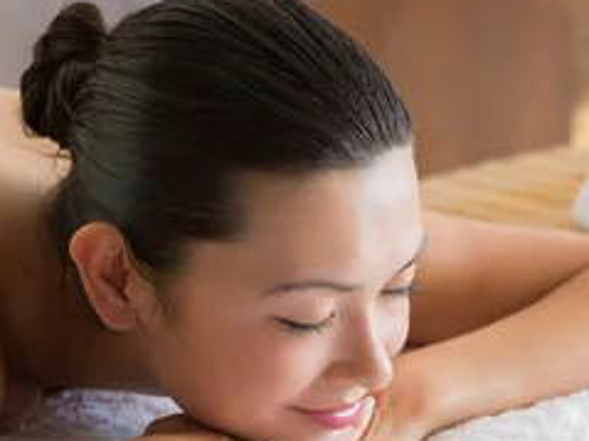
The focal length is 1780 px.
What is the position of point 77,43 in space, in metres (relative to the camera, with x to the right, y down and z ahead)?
(-0.16, -0.13, 1.29)

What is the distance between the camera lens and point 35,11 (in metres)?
3.21

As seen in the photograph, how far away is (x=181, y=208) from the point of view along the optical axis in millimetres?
1133

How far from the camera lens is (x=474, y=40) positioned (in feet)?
11.4

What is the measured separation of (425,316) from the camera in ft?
4.96

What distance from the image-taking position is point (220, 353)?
3.80 feet

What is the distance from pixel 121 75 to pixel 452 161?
2.39 m

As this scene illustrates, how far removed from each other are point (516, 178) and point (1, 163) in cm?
102

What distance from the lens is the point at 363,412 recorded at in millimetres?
1233

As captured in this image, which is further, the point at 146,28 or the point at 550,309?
the point at 550,309

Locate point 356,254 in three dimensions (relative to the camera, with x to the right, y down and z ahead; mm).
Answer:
(38, 22, 1114)

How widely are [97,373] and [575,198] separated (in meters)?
0.96

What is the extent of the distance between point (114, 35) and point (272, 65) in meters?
0.15

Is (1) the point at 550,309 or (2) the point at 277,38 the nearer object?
(2) the point at 277,38

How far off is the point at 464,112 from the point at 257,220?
2431mm

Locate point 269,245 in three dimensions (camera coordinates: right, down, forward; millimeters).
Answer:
(-15, 15, 1114)

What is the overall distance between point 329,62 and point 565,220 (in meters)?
1.00

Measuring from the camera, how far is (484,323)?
151cm

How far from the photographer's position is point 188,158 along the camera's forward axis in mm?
1126

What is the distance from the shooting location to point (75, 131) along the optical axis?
1240mm
